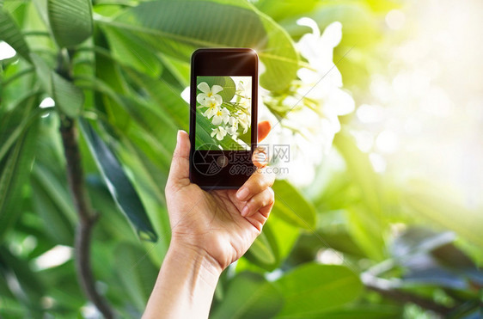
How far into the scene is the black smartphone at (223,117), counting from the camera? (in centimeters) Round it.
The depth is 58 centimetres.
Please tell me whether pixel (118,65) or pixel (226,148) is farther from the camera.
Farther: pixel (118,65)
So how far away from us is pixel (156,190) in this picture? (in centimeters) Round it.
67 centimetres or so.
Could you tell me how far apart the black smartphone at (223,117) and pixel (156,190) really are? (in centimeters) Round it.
Approximately 13 centimetres.
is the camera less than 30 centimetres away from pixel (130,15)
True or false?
False
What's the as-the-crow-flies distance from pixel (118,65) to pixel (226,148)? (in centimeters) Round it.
Roughly 19 centimetres in a straight line.
